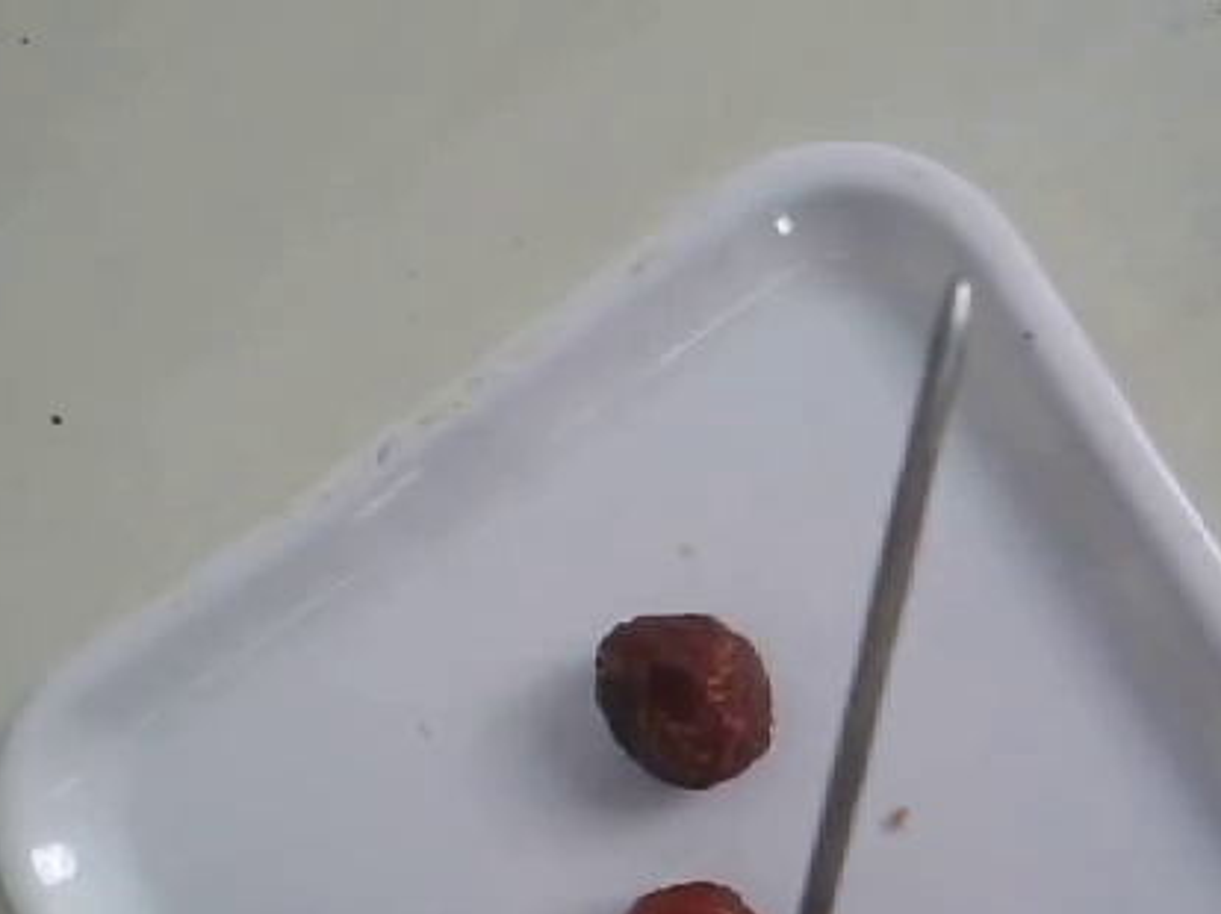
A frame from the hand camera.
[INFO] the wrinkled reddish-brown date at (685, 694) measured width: 2.5 centimeters
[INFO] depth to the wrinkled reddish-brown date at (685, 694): 20.1 centimeters
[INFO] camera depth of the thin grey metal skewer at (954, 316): 20.4 centimeters
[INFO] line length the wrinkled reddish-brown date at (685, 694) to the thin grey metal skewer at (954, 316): 6.5 centimeters
